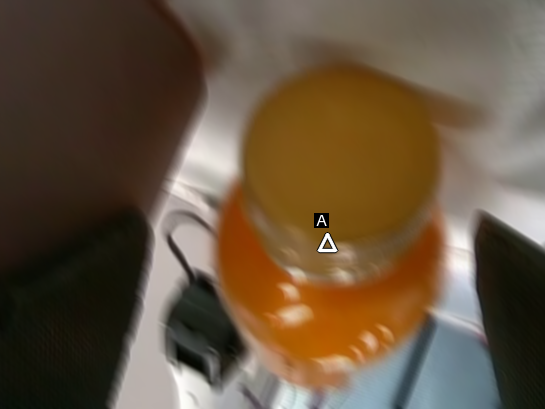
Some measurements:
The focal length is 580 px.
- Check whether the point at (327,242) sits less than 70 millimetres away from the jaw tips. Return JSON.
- {"estimate": true}
